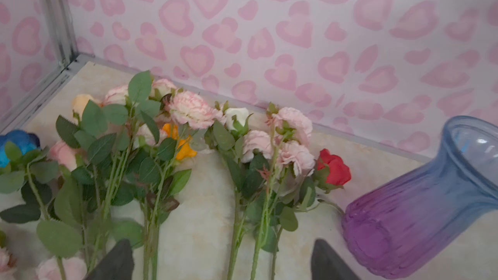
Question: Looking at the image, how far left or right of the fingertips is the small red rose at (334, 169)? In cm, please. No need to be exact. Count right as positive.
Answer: 20

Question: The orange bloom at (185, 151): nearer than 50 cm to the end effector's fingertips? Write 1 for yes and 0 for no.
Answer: 1

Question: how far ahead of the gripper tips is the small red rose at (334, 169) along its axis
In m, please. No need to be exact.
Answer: 0.28

